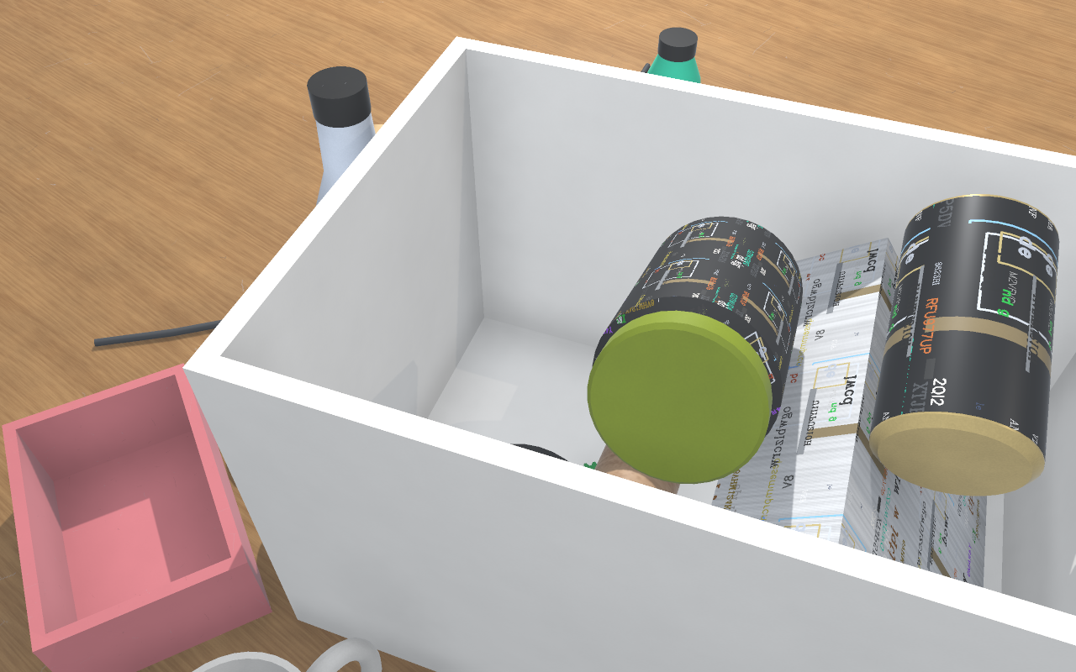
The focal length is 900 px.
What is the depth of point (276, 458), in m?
0.371
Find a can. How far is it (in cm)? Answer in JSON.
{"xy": [969, 348], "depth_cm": 36.1}
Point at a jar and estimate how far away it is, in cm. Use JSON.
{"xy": [698, 353], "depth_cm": 33.3}
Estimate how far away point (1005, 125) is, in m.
0.825
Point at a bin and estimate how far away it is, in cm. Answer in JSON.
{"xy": [128, 528], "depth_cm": 54.4}
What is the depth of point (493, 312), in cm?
65.3
